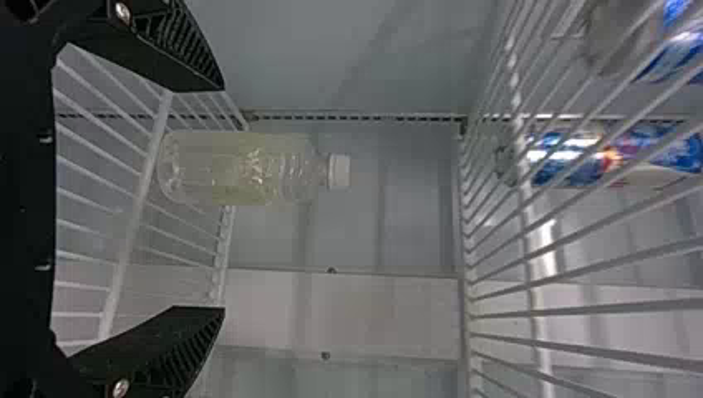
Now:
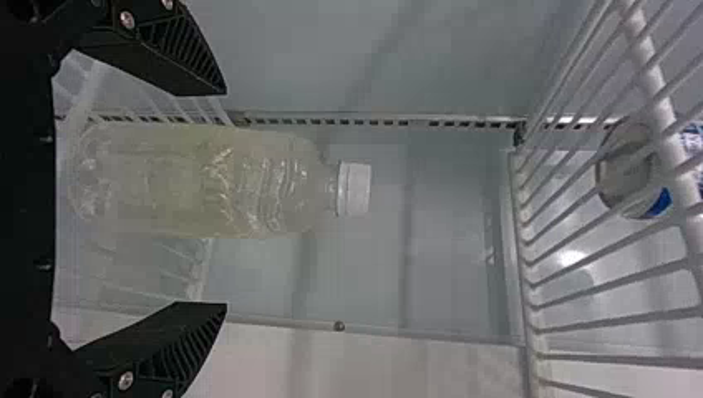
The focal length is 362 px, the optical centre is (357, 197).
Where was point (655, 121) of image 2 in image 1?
[513, 130]
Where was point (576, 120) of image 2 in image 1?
[488, 122]
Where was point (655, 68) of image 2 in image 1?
[517, 93]
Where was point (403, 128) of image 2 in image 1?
[377, 122]
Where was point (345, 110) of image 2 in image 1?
[332, 108]
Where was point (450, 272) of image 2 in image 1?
[413, 231]
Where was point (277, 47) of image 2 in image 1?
[281, 67]
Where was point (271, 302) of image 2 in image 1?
[279, 256]
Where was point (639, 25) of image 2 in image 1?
[511, 66]
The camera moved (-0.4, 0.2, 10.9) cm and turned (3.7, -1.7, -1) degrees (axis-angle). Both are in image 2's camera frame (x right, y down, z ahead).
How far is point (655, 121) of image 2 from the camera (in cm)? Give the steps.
Same point in image 1: (513, 130)
Lens distortion: small
With the camera's turn undone = (513, 130) rotated by (-3.7, 1.7, 1) degrees = (525, 156)
Shift in x = 525 - 655 = -130 px
Pixels from centre = 525 - 357 = 168 px
Depth = (focal length * move right - pixels from centre * move ahead) / shift = (362 * (-0.4) - 168 * 10.9) / (-130) = (-144.8 - 1831.2) / (-130) = -1976 / (-130) = 15.2 cm
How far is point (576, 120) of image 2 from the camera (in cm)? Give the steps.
Same point in image 1: (488, 122)
Lens distortion: small
With the camera's turn undone = (488, 122) rotated by (-3.7, 1.7, 1) degrees = (500, 148)
Shift in x = 500 - 576 = -76 px
Pixels from centre = 500 - 357 = 143 px
Depth = (focal length * move right - pixels from centre * move ahead) / shift = (362 * (-0.4) - 143 * 10.9) / (-76) = (-144.8 - 1558.7) / (-76) = -1703.5 / (-76) = 22.4 cm
